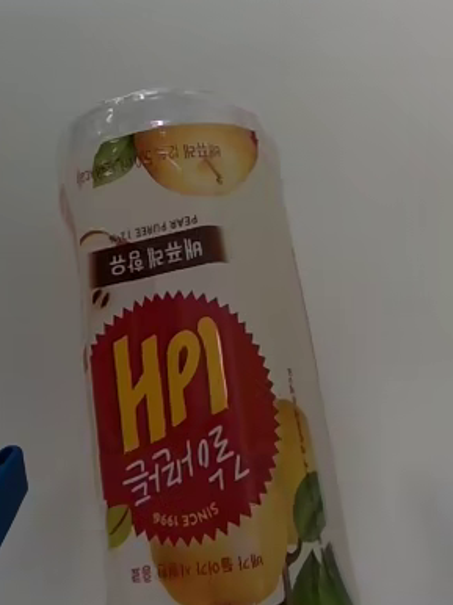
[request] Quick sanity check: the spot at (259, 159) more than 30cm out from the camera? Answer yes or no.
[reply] No.
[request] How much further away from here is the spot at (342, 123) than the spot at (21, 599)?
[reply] Approximately 6cm.
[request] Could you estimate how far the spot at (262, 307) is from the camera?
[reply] Approximately 16cm.
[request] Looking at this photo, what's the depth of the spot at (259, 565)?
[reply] Approximately 14cm.
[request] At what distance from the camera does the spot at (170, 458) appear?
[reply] Approximately 15cm.
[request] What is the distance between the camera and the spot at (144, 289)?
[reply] Approximately 16cm.
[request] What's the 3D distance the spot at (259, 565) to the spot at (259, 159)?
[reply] Approximately 11cm.
